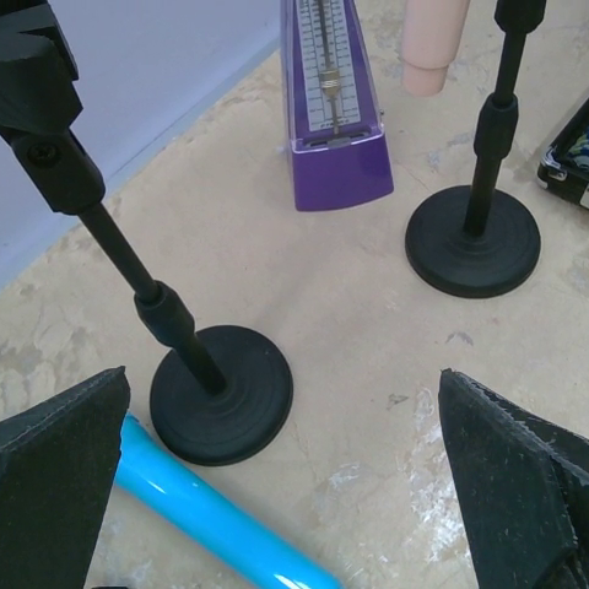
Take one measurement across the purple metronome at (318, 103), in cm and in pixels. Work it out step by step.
Actual size ~ 7.2 cm
Edge pixels: (286, 108), (375, 96)
Apparent size = sqrt((375 - 286)**2 + (108 - 96)**2) = 90 px
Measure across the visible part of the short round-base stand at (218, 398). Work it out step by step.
Actual size ~ 10.7 cm
Edge pixels: (161, 439), (281, 354)
Apparent size = sqrt((281 - 161)**2 + (439 - 354)**2) = 147 px
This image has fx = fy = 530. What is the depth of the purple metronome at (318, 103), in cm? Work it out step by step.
Distance from the camera = focal length * actual size / apparent size = 530 * 7.2 / 90 = 42.4 cm
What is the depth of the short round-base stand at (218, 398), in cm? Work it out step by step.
Distance from the camera = focal length * actual size / apparent size = 530 * 10.7 / 147 = 38.6 cm
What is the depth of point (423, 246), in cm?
43.6
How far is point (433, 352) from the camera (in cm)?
40.3
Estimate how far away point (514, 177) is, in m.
0.482
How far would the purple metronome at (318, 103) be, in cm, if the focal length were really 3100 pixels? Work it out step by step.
Distance from the camera = focal length * actual size / apparent size = 3100 * 7.2 / 90 = 248.0 cm
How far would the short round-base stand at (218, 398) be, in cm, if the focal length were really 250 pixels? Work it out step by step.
Distance from the camera = focal length * actual size / apparent size = 250 * 10.7 / 147 = 18.2 cm
